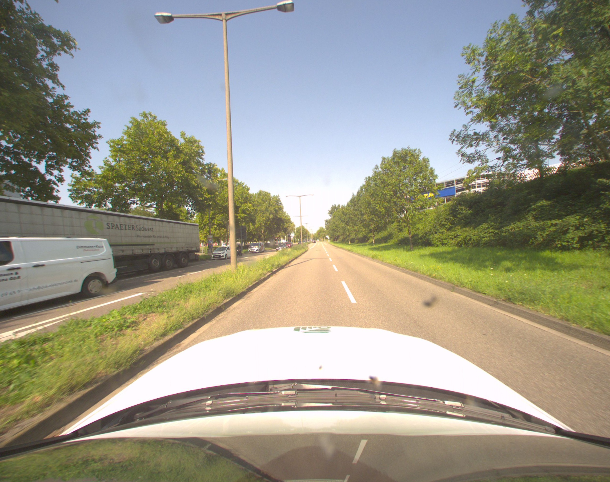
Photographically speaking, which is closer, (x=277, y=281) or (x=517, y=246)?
(x=277, y=281)

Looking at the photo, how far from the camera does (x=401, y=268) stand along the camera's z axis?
11.0 m

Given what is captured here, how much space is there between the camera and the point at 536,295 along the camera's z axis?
14.8 feet

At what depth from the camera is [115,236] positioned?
11.6 metres

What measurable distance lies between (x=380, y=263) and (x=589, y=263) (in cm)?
864

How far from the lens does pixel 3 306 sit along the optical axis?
5.27 m

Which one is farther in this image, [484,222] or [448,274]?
[484,222]

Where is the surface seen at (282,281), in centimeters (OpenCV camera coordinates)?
(-100, 157, 862)

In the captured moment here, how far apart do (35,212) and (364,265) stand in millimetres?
14953

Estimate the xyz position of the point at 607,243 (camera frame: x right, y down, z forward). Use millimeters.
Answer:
(11238, 133, 8608)

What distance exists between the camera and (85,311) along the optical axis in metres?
5.59

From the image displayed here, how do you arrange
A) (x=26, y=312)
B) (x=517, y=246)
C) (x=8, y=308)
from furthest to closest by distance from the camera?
(x=517, y=246) > (x=26, y=312) > (x=8, y=308)

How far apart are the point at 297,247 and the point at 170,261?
16.6 metres

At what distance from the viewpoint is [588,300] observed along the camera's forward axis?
404 centimetres

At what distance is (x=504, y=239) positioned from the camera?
1371 centimetres

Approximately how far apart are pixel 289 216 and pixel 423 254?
2480 inches

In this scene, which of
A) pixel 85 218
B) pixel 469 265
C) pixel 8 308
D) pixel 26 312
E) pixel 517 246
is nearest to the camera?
pixel 8 308

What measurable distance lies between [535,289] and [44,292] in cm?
1206

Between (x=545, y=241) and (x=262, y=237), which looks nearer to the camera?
(x=545, y=241)

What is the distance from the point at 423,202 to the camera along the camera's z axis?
17154 millimetres

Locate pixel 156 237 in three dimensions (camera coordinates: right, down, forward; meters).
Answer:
(-9.86, -0.12, 14.76)

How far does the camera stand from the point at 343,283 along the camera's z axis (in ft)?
26.4

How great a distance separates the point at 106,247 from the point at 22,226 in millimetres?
2987
